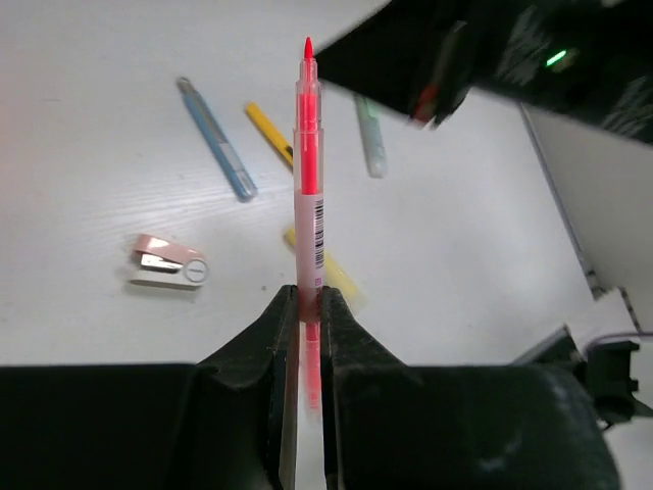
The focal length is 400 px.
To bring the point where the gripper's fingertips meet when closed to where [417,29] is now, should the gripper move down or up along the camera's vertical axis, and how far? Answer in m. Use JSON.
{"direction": "up", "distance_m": 0.136}

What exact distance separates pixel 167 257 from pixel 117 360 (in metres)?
0.093

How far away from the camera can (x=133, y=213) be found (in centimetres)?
35.8

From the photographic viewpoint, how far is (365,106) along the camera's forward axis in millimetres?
522

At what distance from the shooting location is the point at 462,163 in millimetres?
603

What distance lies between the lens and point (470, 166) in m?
0.611

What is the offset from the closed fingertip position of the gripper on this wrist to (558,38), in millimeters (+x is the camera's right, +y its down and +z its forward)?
(113, -115, 35)

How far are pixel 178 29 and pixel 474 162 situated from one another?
1.462 feet

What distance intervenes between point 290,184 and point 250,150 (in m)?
0.056

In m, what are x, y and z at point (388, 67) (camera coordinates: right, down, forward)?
(0.034, -0.107, 0.232)

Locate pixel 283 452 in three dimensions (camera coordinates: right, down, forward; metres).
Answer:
(-0.009, 0.038, 0.075)

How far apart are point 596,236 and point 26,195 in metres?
0.859

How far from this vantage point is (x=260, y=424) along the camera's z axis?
5.4 cm

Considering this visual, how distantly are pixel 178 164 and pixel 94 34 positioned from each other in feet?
0.478

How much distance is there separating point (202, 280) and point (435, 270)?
303mm

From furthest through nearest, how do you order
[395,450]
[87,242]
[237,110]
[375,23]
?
[237,110] → [87,242] → [375,23] → [395,450]

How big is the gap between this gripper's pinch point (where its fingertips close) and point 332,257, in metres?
0.301

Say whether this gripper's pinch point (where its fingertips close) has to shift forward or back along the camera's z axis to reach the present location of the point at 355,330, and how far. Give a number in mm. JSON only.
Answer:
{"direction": "back", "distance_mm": 50}

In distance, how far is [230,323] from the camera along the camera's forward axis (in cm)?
37.8

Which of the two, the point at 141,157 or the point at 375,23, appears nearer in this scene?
the point at 375,23

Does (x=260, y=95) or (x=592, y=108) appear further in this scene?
(x=260, y=95)

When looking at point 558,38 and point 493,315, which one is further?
point 493,315

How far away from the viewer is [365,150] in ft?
1.682

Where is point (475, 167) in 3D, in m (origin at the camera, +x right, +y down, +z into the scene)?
(0.227, -0.128, 0.616)

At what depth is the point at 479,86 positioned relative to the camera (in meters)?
0.211

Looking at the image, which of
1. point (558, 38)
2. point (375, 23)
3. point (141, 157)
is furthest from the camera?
point (141, 157)

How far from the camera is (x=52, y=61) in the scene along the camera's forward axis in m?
0.354
